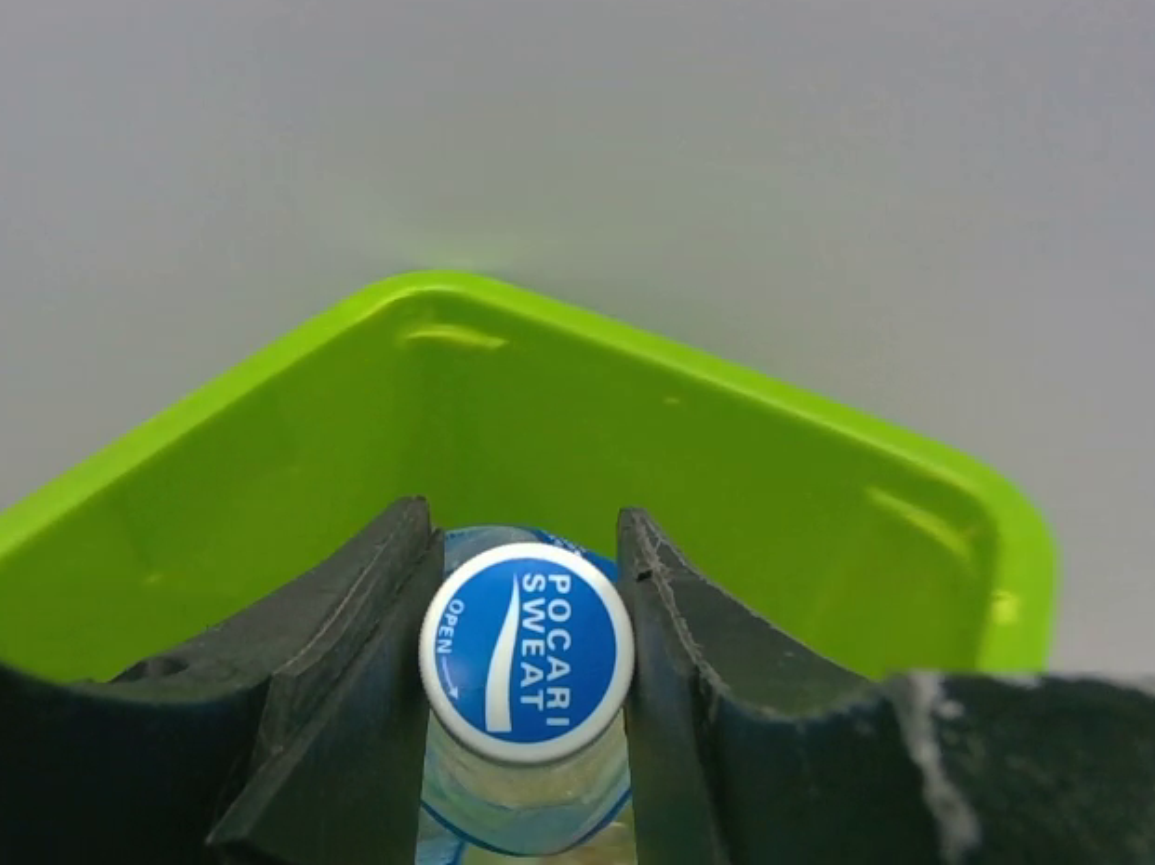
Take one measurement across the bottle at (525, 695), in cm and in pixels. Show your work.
True span: about 2.5 cm
Endpoints: (428, 695), (623, 697)
Span in the image = sqrt((623 - 428)^2 + (697 - 695)^2) = 195 px
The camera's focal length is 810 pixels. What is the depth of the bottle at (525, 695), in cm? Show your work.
Distance = focal length * true span / span in the image = 810 * 2.5 / 195 = 10.4 cm
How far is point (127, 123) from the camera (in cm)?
35.2
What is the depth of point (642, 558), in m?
0.11
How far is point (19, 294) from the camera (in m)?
0.41
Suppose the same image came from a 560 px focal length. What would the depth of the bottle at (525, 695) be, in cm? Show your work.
Distance = focal length * true span / span in the image = 560 * 2.5 / 195 = 7.2 cm
